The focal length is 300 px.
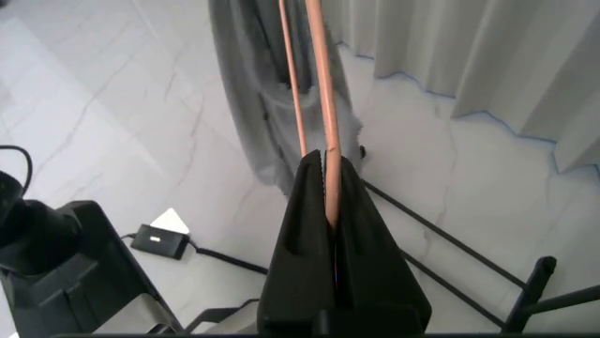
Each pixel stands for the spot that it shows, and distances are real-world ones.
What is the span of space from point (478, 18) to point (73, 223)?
127.0cm

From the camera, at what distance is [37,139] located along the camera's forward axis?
159.2cm

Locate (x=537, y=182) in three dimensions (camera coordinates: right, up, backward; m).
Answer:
(0.874, -0.044, -1.096)

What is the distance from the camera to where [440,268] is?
1.01m

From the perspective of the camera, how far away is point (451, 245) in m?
1.04

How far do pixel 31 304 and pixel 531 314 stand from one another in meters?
1.12

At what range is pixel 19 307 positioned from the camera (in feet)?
1.28

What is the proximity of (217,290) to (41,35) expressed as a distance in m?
2.41

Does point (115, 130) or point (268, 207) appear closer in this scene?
point (268, 207)

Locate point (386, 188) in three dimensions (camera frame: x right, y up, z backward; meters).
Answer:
(0.347, -0.070, -1.192)

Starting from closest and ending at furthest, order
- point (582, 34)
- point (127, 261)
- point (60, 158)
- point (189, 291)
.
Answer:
point (127, 261)
point (582, 34)
point (189, 291)
point (60, 158)

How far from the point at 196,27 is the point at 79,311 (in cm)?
204.3

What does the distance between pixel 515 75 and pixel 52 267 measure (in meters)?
1.38

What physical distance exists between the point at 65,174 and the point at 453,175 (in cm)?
173.6

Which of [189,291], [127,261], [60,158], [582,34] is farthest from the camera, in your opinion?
[60,158]

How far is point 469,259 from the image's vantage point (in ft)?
3.29

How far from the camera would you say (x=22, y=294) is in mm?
395

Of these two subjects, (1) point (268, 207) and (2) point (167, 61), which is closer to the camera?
(1) point (268, 207)

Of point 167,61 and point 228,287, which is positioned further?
point 167,61

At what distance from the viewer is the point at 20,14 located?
241.9cm

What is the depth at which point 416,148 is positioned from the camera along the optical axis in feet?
4.13

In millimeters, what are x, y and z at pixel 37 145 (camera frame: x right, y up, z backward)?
(-1364, 133, -1570)

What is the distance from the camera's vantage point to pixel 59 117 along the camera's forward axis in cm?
166.8
